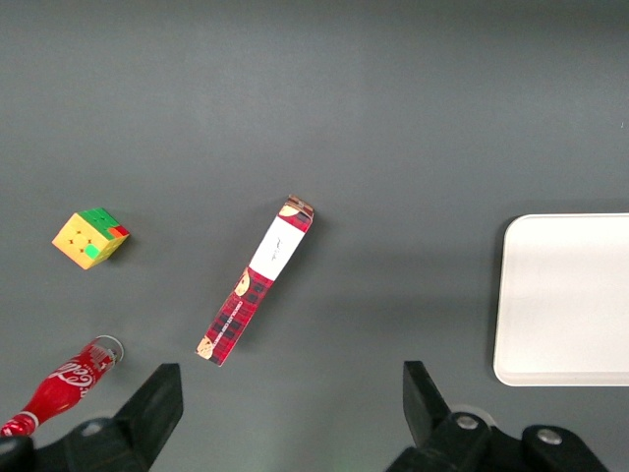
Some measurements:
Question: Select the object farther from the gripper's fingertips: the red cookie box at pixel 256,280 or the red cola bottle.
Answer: the red cola bottle

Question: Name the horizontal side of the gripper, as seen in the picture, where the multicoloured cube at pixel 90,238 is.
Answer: left

